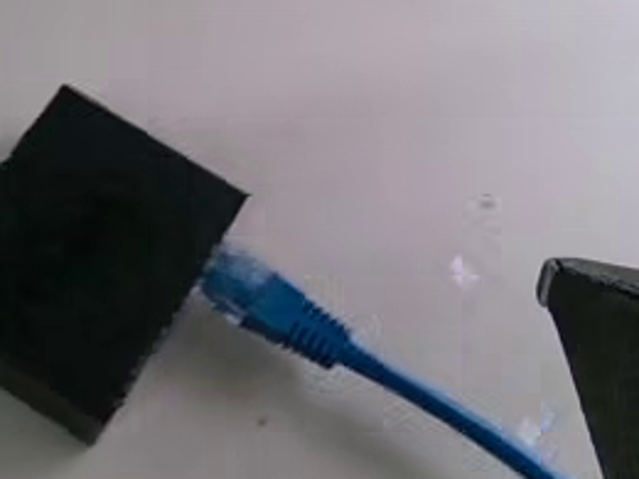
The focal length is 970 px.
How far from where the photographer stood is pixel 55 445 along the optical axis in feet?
0.558

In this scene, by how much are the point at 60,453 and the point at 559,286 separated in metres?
0.101

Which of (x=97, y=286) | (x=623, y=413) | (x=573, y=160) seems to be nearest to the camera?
(x=623, y=413)

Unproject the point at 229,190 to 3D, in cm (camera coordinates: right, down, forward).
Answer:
(-1.8, -1.0, 18.8)

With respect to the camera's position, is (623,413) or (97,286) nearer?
(623,413)

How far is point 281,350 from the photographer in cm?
19.4

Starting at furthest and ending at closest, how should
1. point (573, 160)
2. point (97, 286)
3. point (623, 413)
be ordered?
point (573, 160) > point (97, 286) > point (623, 413)

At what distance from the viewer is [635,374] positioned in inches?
3.65

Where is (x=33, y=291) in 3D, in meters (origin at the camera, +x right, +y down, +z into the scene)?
(-0.050, 0.009, 0.165)

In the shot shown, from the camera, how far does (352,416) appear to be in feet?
0.636

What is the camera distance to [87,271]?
0.170 metres

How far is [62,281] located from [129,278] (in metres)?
0.012

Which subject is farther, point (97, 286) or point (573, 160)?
point (573, 160)

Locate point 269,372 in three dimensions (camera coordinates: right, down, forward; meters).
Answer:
(-0.010, 0.026, 0.192)

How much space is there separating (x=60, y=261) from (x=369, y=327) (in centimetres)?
6.7

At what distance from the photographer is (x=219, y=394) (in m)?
0.186

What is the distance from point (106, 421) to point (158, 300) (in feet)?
0.078

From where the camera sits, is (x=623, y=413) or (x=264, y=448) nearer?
(x=623, y=413)

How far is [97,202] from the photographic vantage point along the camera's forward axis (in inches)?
6.89

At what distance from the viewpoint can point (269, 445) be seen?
0.610 ft

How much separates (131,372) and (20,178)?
4.1 cm

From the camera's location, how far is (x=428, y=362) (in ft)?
0.670
